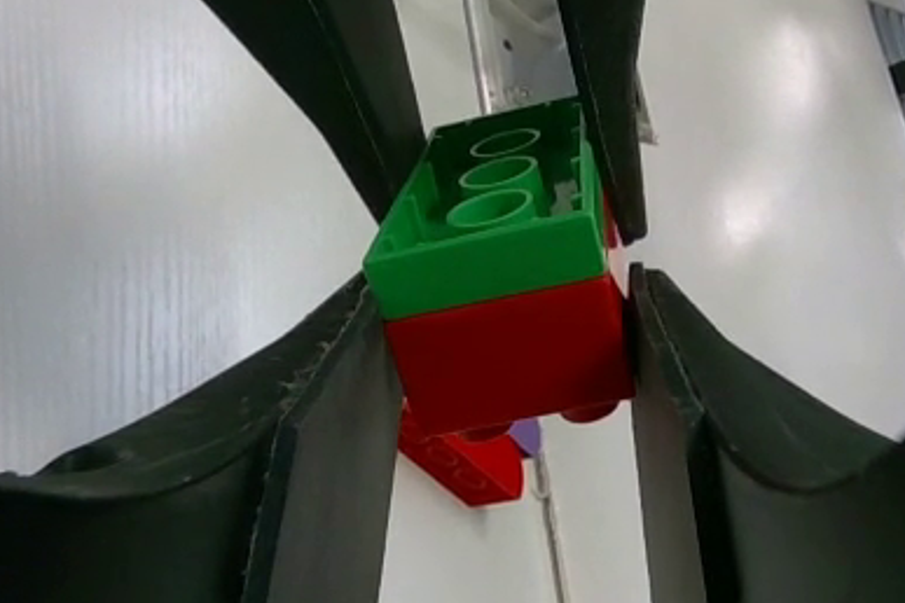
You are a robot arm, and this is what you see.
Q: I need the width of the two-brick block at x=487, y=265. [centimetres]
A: 3.2 cm
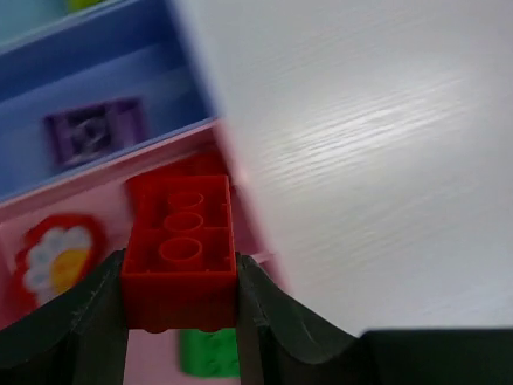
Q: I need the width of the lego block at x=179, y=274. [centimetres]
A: 3.1 cm
